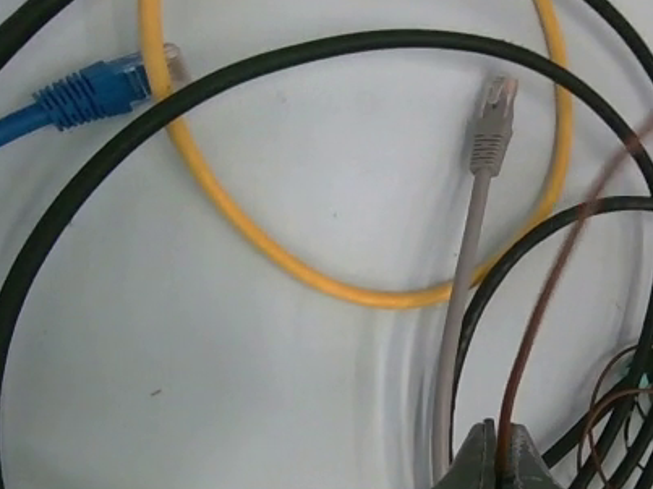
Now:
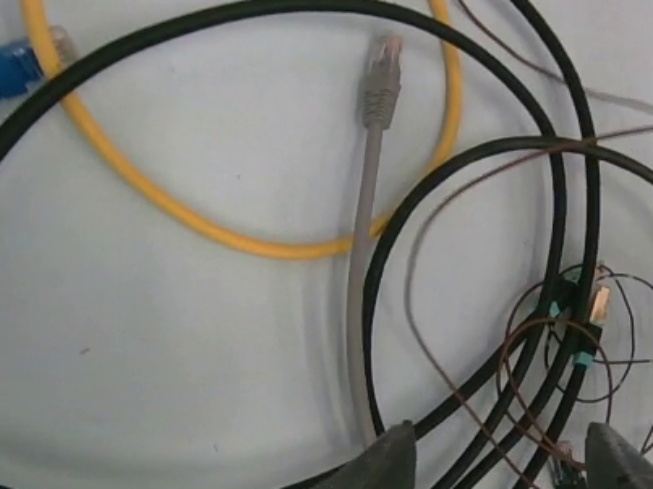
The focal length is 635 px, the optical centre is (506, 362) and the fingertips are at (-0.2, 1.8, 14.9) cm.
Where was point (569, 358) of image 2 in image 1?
out of view
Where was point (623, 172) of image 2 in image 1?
out of view
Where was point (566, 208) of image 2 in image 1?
out of view
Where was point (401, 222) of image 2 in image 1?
[500, 277]
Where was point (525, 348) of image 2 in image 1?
[612, 420]
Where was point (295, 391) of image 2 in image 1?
[368, 447]
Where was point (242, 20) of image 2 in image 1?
[357, 52]
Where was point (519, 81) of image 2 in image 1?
[635, 136]
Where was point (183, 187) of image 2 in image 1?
[279, 224]
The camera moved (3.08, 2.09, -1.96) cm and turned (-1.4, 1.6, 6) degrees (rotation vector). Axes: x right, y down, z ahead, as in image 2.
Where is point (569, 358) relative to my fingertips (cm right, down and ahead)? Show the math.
Same point in image 1: out of view, so can't triangulate
Estimated depth: about 30.6 cm
Right of the camera = (x - centre x) * depth / focal length = (569 - 506) * 30.6 / 635 = 3.0 cm
Down from the camera = (y - centre y) * depth / focal length = (358 - 362) * 30.6 / 635 = -0.2 cm
Offset = (right, down, depth) - fingertips = (3.0, -0.2, 30.6) - (-0.2, 1.8, 14.9) = (3.2, -2.0, 15.7) cm
If I closed now, would that point be between the fingertips? no
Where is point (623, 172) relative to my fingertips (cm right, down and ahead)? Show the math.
Same point in image 1: out of view, so can't triangulate
Estimated depth: about 34.1 cm
Right of the camera = (x - centre x) * depth / focal length = (623 - 506) * 34.1 / 635 = 6.3 cm
Down from the camera = (y - centre y) * depth / focal length = (172 - 362) * 34.1 / 635 = -10.2 cm
Offset = (right, down, depth) - fingertips = (6.3, -10.2, 34.1) - (-0.2, 1.8, 14.9) = (6.5, -12.0, 19.2) cm
If I closed now, would that point be between the fingertips? no
